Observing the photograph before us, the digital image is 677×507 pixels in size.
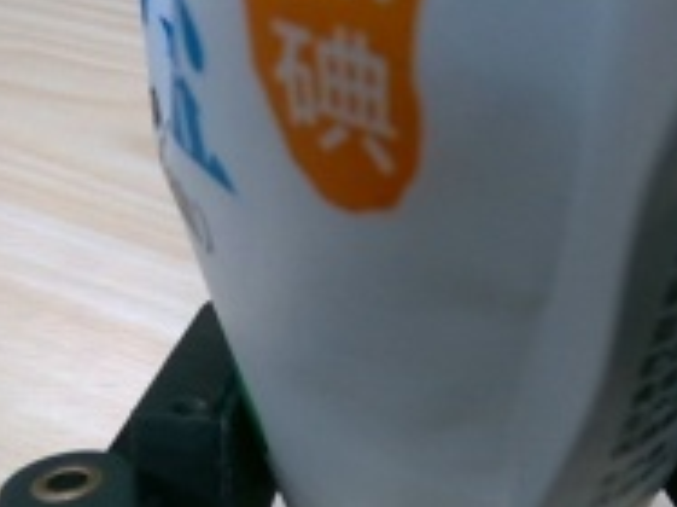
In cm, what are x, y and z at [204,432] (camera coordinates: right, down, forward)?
(-1.1, 1.5, 6.6)

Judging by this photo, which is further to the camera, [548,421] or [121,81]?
[121,81]

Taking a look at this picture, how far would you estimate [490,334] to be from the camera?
37 mm

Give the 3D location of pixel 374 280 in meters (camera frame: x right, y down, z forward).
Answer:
(0.002, 0.001, 0.037)

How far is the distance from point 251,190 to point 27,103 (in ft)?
0.695

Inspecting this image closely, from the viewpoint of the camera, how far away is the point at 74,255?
0.612 ft

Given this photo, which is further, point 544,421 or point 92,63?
point 92,63

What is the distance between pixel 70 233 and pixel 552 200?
17.6 cm

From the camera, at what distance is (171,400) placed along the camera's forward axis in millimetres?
69

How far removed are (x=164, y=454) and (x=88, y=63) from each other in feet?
0.655

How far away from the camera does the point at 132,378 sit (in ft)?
0.528

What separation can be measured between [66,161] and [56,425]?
3.22 inches

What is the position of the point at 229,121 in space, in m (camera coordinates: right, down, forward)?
(-0.005, -0.006, 0.036)

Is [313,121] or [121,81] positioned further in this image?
[121,81]

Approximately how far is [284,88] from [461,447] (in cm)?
2.3

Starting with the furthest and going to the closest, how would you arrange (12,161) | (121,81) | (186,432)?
(121,81) > (12,161) > (186,432)

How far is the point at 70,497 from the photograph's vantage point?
0.061m

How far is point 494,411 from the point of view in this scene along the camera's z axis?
0.041 meters

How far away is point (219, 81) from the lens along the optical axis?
0.116 feet

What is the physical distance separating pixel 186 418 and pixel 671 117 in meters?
0.050

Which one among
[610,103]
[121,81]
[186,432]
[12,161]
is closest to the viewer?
[610,103]

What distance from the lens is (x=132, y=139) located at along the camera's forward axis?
8.51 inches

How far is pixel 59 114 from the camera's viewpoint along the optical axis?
22.5 centimetres
